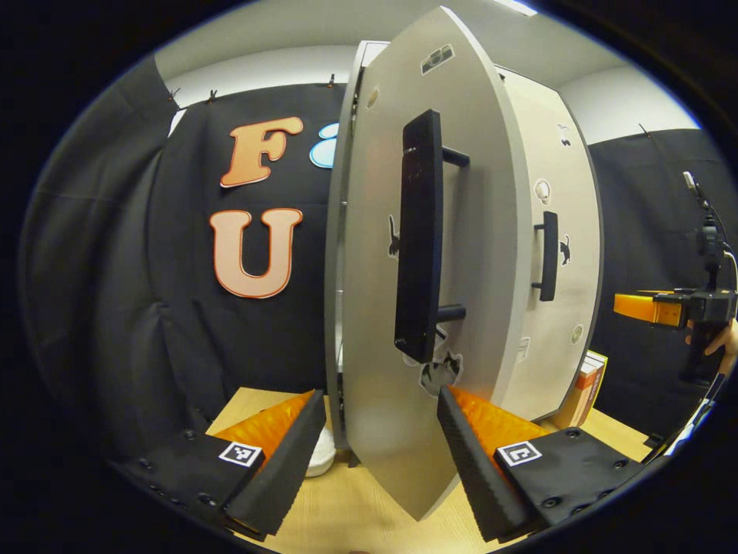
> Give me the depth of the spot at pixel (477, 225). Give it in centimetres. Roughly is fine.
13 centimetres
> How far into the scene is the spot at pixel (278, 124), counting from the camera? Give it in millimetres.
666 millimetres
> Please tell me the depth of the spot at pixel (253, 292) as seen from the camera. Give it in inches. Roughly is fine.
28 inches
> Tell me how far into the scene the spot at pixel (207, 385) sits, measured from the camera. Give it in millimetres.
677 millimetres
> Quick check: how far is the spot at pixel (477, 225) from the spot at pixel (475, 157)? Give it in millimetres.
53 millimetres
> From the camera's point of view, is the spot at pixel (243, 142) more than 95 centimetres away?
no
